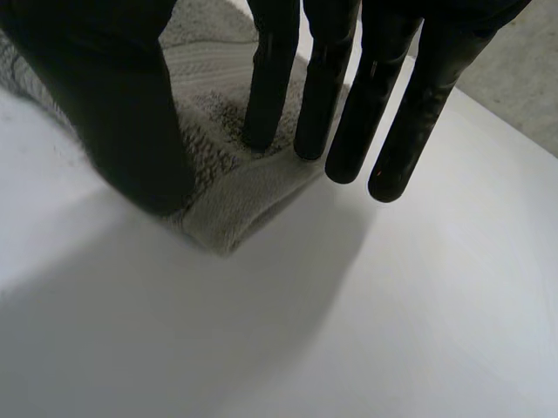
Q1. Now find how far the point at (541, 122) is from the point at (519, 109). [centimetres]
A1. 4.0 centimetres.

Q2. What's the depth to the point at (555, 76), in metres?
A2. 0.510 metres.

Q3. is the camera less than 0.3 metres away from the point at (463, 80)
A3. No.

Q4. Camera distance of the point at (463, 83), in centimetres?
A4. 56.7 centimetres.

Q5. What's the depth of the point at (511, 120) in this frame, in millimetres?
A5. 560 millimetres.

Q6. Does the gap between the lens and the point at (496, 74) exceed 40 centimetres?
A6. Yes.

